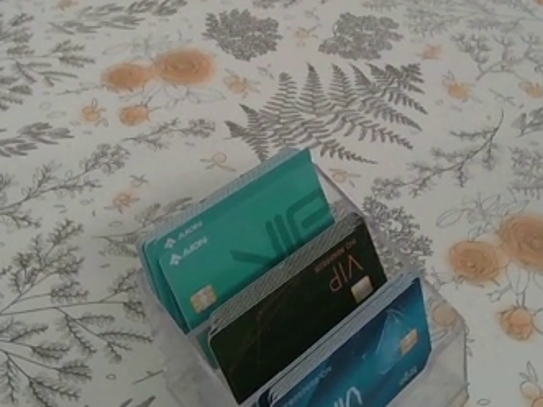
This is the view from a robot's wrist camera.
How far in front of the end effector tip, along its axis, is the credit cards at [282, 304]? Approximately 5.5 inches
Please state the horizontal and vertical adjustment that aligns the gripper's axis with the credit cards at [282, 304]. Right: 0.3 inches, down: 4.1 inches
